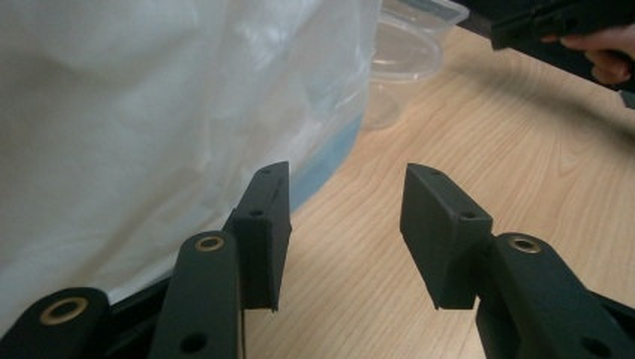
Q1. What's the range from the camera to the spot at 178,310 (centimeters)? Just the number.
A1. 5.3

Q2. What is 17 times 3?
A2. Fifty-one

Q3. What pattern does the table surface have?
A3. Wood grain

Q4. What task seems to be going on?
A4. Possibly handling a plastic bag or clear containers

Q5. Can you tell how far the spot at 201,154 is from the camera (centimeters)? Just the number.
A5. 9.1

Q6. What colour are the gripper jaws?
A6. The gripper jaws are black.

Q7. I want to know how far the liner at 149,112 is from the camera. Answer in centimeters. Just the number.
A7. 7.5

Q8. Range to the spot at 493,42 (centimeters)? Just the number.
A8. 36.1

